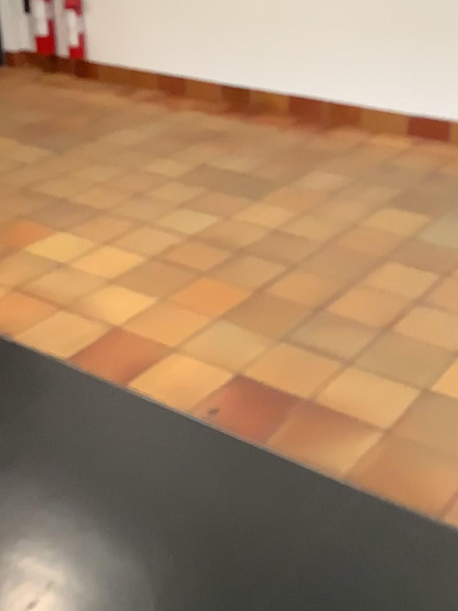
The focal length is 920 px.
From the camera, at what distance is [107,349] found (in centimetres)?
291

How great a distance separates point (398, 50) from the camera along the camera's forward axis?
15.6 feet

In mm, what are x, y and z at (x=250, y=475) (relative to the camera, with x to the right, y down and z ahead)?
(54, 431, 2370)

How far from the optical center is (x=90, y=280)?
334cm

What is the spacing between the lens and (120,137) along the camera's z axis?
482cm

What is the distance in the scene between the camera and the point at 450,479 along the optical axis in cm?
235

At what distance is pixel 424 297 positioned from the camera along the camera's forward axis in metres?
3.22

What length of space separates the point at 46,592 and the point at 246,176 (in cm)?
265

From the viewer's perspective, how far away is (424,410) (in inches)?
103

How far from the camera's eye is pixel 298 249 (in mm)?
3577

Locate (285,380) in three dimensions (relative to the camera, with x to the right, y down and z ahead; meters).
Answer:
(0.17, 0.22, 2.76)

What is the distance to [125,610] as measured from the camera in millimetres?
1964

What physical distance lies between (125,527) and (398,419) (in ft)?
2.75

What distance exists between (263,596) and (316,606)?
11 cm

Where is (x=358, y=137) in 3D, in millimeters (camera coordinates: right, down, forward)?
(687, -889, 4822)
